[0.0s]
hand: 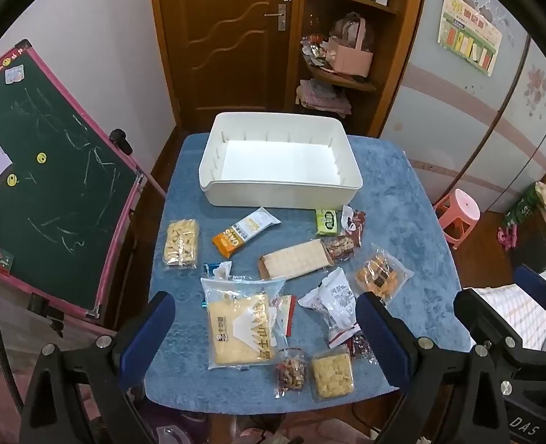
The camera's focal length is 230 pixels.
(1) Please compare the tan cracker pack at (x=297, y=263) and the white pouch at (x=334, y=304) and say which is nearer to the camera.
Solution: The white pouch.
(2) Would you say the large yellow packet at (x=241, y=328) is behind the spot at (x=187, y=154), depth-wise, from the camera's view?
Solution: No.
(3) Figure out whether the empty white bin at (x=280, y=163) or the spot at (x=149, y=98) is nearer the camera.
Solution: The empty white bin at (x=280, y=163).
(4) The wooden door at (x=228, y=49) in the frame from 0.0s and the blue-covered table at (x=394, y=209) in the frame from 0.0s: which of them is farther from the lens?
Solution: The wooden door.
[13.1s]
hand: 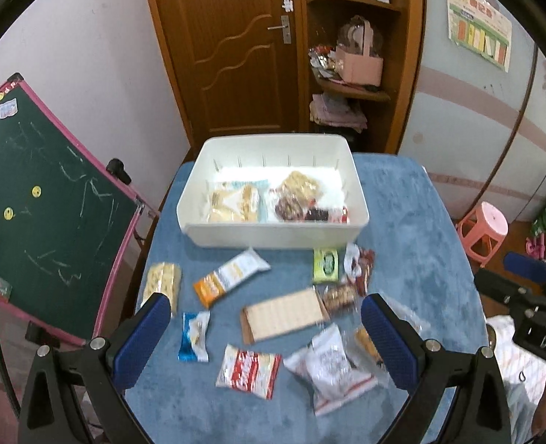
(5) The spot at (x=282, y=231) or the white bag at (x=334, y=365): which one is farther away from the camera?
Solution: The spot at (x=282, y=231).
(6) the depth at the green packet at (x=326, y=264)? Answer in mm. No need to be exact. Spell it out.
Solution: Three hundred sixty-eight millimetres.
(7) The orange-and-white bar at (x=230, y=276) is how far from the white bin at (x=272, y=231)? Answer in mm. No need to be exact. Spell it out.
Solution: One hundred one millimetres.
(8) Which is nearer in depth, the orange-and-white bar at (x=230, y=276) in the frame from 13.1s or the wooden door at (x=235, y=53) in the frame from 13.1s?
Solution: The orange-and-white bar.
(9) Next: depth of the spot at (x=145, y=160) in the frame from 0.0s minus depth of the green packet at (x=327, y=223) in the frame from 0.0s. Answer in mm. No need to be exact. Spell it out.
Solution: Seven hundred ninety-four millimetres.
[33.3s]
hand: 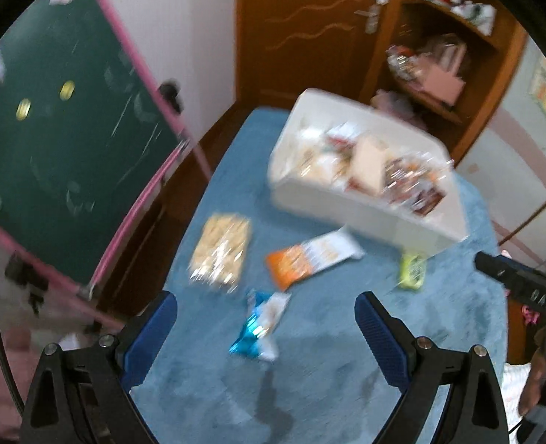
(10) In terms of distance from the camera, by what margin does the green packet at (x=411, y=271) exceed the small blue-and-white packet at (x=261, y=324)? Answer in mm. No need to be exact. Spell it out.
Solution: Fifty-nine millimetres.
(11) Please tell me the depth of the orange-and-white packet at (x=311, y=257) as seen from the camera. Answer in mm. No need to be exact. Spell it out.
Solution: Two hundred eighty-seven millimetres.
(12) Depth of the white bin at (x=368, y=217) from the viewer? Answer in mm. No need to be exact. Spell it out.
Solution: Two hundred eighty-nine millimetres.
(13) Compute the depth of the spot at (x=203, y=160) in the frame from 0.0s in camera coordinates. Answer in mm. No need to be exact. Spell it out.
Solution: Four hundred twenty-six millimetres.
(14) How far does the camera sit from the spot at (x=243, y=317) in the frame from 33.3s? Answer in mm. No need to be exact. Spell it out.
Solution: Two hundred fifty-eight millimetres.
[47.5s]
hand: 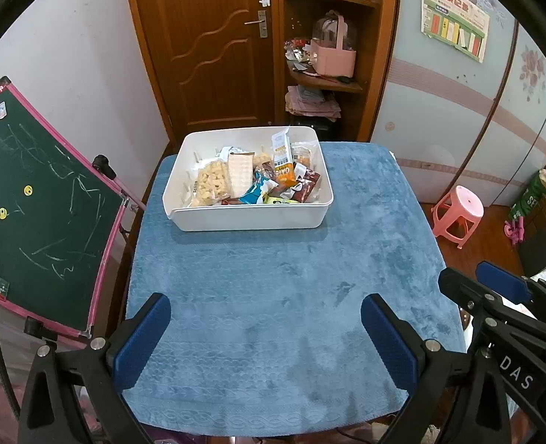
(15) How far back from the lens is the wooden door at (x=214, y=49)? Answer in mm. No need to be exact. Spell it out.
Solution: One thousand one hundred fourteen millimetres.
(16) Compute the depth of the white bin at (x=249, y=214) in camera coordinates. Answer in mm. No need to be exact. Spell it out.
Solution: Four hundred eight millimetres.
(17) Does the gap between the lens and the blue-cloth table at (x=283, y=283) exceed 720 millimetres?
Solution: No.
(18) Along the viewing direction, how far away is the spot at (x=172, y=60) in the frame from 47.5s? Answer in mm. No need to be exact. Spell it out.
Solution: One thousand one hundred thirty-four millimetres.
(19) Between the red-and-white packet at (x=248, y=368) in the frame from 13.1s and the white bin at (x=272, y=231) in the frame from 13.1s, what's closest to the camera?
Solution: The red-and-white packet.
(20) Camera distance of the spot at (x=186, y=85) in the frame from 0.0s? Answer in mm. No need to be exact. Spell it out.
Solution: One thousand three hundred sixty-eight millimetres.
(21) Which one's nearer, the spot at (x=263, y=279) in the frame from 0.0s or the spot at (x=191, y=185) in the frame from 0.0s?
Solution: The spot at (x=263, y=279) in the frame from 0.0s.
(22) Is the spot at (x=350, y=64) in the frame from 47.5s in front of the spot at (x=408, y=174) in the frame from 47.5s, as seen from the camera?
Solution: Yes.
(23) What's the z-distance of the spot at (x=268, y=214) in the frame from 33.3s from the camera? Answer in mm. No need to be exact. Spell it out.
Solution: Three hundred thirty-eight millimetres.
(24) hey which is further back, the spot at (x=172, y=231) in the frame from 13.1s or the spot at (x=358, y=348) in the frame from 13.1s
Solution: The spot at (x=172, y=231) in the frame from 13.1s.
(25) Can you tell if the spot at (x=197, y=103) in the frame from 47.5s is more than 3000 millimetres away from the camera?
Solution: No.
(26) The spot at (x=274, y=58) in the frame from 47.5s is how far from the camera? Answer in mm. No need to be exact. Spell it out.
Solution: One thousand one hundred eighty-one millimetres.
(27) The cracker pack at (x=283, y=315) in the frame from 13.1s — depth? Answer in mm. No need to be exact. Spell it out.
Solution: Three hundred twenty-two millimetres.
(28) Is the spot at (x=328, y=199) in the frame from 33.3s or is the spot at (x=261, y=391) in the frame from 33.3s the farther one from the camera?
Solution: The spot at (x=328, y=199) in the frame from 33.3s.
